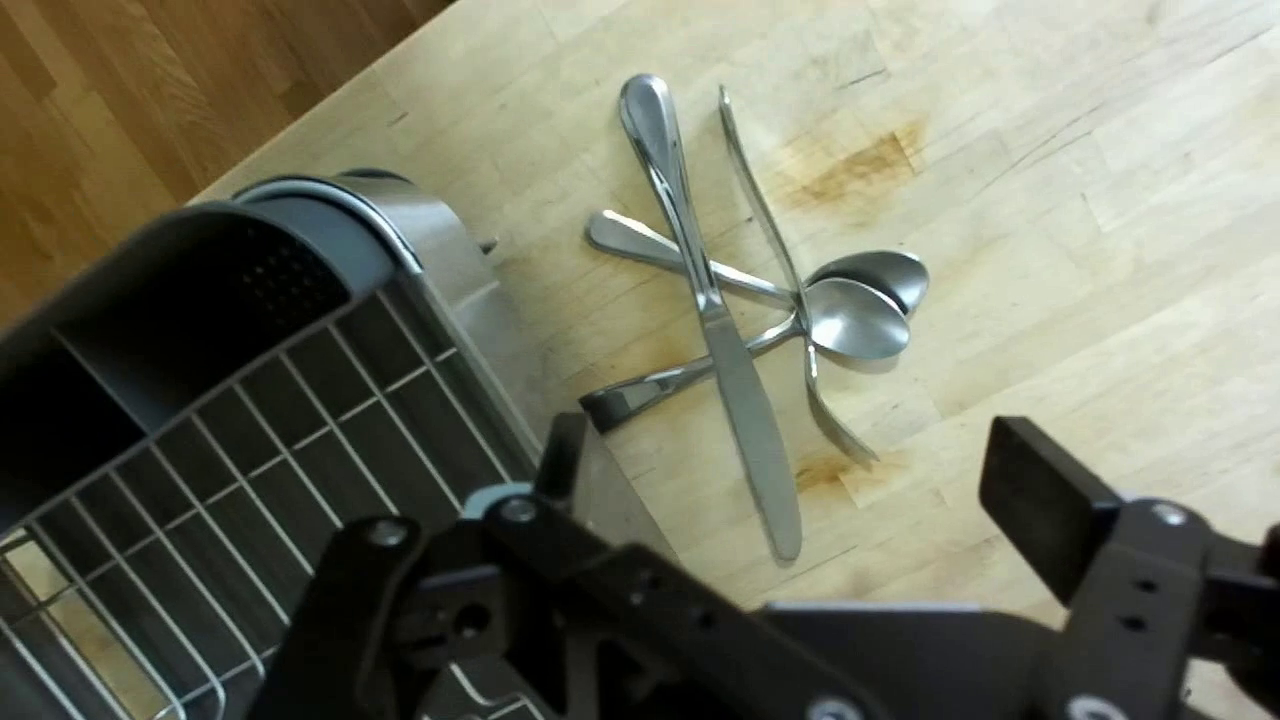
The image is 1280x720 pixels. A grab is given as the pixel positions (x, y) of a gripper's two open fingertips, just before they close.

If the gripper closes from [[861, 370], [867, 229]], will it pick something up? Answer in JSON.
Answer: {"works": true}

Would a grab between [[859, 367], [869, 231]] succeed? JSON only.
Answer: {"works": true}

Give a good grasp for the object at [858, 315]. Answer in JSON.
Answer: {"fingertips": [[818, 363], [883, 228]]}

